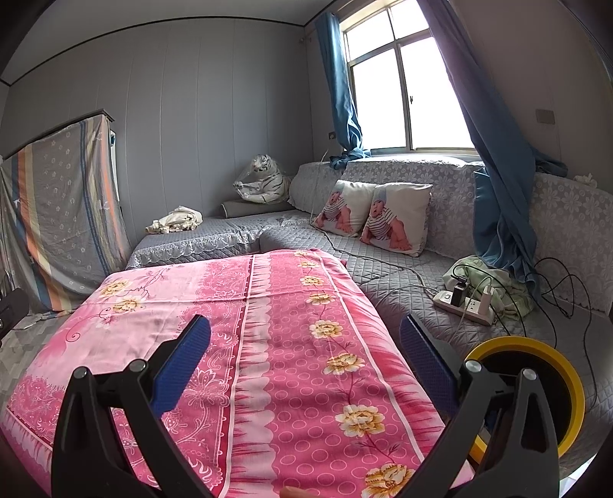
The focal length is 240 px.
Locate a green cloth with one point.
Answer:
(512,295)

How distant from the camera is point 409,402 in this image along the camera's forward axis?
20.8cm

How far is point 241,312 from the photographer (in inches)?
16.74

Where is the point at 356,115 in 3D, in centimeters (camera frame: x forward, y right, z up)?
(192.9, 47.1, 125.2)

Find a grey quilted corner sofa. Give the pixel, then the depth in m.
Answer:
[382,275], 0.845 m

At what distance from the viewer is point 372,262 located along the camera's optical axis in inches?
38.14

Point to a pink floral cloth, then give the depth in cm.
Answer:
(269, 344), 33.7 cm

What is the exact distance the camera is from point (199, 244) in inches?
57.37

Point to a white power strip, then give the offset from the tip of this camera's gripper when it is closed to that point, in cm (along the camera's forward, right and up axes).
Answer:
(463,303), offset (41.8, 44.2, -11.8)

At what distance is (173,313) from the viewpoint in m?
0.410

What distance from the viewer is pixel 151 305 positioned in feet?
1.429

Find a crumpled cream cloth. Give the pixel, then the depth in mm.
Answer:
(176, 221), 1776 mm

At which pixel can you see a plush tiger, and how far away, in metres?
(263, 184), 2.323 metres

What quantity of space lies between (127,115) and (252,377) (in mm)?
2722

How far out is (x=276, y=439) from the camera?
0.177 m

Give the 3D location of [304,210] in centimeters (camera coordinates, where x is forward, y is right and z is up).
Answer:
(224.0, -1.5, 36.6)

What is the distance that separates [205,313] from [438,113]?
1941 mm

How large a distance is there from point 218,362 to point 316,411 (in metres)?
0.169

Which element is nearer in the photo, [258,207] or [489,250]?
[489,250]

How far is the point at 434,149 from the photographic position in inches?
59.53

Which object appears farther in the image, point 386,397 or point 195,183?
point 195,183

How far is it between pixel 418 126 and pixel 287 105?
1572 millimetres

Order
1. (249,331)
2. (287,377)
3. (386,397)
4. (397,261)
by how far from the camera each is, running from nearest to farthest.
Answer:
(386,397), (287,377), (249,331), (397,261)
